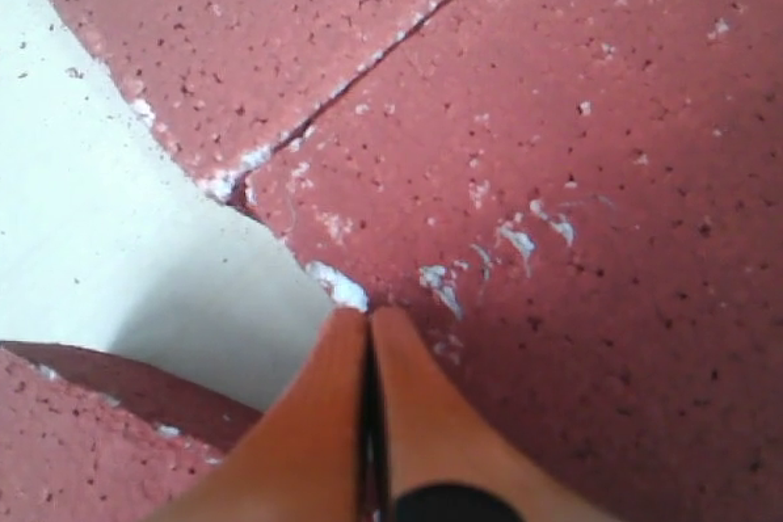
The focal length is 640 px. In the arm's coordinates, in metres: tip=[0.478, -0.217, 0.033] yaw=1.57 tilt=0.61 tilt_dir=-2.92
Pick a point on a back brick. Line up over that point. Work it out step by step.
Back brick: pixel (272, 7)
Where the gripper would land: (372, 357)
Gap right in the picture ≈ -0.024 m
Gap up in the picture ≈ 0.077 m
Picture right, in the arm's axes = (cos(yaw), sin(yaw)) = (cos(1.57), sin(1.57)) = (0.001, 1.000)
Picture up, in the arm's axes = (-sin(yaw), cos(yaw)) = (-1.000, 0.001)
Move = gap right * picture right + gap up * picture up = -0.024 * (0.001, 1.000) + 0.077 * (-1.000, 0.001) = (-0.077, -0.024) m
New position = tip + move = (0.478, -0.217) + (-0.077, -0.024) = (0.401, -0.241) m
Distance to move = sqrt((-0.077)^2 + (-0.024)^2) = 0.081 m
Lined up already (within 0.02 m)? 0.081 >= 0.02, so no
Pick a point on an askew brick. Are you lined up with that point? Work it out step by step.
Askew brick: pixel (36, 450)
Where the gripper would land: (372, 357)
Gap right in the picture ≈ -0.070 m
Gap up in the picture ≈ -0.019 m
Picture right, in the arm's axes = (cos(yaw), sin(yaw)) = (cos(1.57), sin(1.57)) = (0.001, 1.000)
Picture up, in the arm's axes = (-sin(yaw), cos(yaw)) = (-1.000, 0.001)
Move = gap right * picture right + gap up * picture up = -0.070 * (0.001, 1.000) + (-0.019) * (-1.000, 0.001) = (0.019, -0.070) m
New position = tip + move = (0.478, -0.217) + (0.019, -0.070) = (0.497, -0.287) m
Distance to move = sqrt(0.019^2 + (-0.070)^2) = 0.073 m
Lined up (within 0.02 m)? 0.073 >= 0.02, so no
